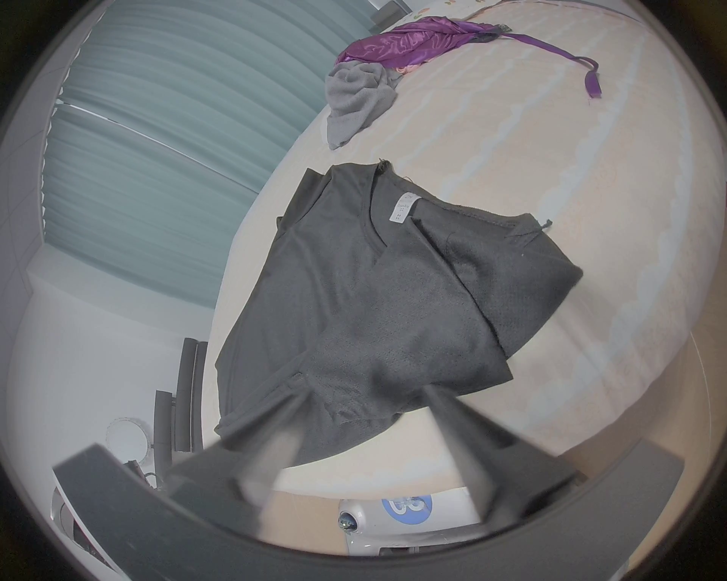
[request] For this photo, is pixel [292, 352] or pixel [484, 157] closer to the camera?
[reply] pixel [484, 157]
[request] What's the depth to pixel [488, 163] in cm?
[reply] 12.4 cm
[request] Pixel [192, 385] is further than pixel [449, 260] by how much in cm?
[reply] 134.9 cm
